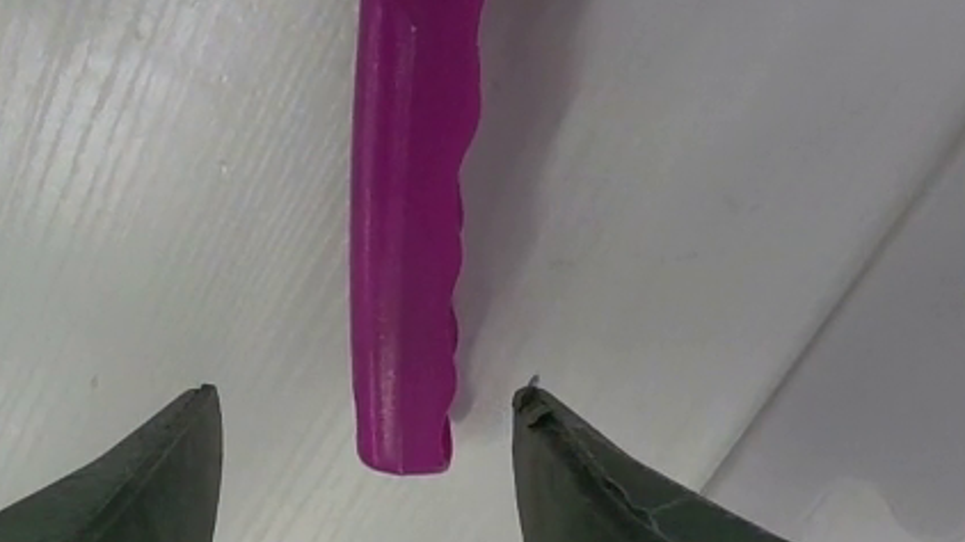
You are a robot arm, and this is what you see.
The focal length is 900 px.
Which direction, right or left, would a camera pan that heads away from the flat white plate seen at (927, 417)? left
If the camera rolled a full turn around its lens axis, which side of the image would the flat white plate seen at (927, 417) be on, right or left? right
